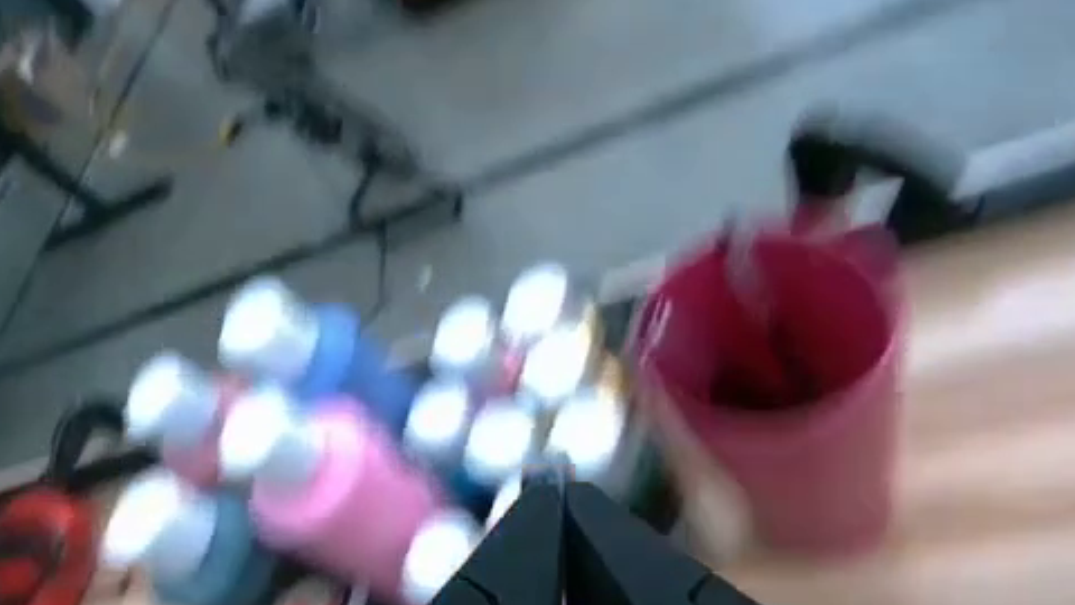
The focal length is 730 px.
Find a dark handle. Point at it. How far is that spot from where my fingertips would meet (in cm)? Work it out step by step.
Where the fingertips would meet: pixel (571, 507), depth ≈ 10.9 cm
Dark handle: pixel (836, 149), depth ≈ 34.7 cm
Ahead = object depth - fingertip depth = 34.7 - 10.9 = 23.8 cm
Right of the fingertips ≈ 15.0 cm
Down from the fingertips ≈ -13.2 cm
Total distance = √(ahead² + right² + down²) = √(23.8² + 15.0² + (-13.2)²) = 31.1 cm
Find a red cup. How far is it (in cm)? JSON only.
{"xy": [816, 514], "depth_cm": 24.4}
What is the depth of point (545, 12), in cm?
228.2
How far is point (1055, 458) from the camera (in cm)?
27.4
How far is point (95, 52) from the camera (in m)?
3.89
